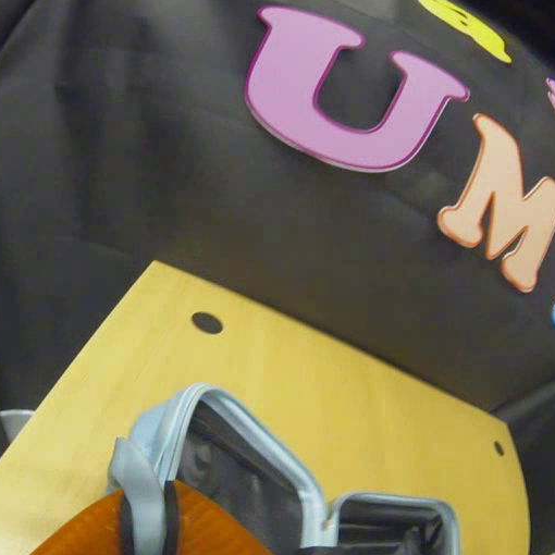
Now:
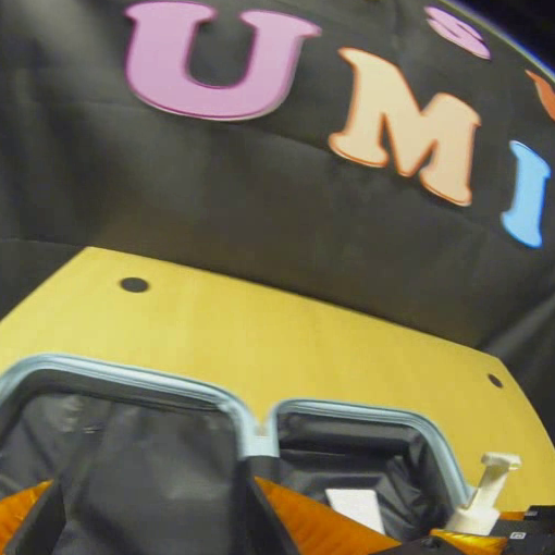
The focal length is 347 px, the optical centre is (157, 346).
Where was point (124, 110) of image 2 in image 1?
[232, 125]
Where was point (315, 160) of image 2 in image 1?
[414, 226]
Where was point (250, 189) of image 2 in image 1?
[343, 241]
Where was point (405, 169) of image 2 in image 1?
[492, 252]
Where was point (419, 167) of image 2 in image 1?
[504, 251]
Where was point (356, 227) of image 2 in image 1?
[426, 296]
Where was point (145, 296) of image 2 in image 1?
[219, 340]
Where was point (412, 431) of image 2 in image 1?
[434, 513]
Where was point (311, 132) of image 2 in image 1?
[422, 198]
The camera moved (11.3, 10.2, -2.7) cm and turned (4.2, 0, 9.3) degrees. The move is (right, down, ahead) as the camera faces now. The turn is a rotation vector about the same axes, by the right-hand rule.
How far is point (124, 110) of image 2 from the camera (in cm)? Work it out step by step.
In image 1: (232, 125)
Lens distortion: too large to triangulate
Depth by eye ~ 46.3 cm
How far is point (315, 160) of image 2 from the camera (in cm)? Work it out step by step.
In image 1: (414, 226)
Lens distortion: too large to triangulate
Depth by eye ~ 46.9 cm
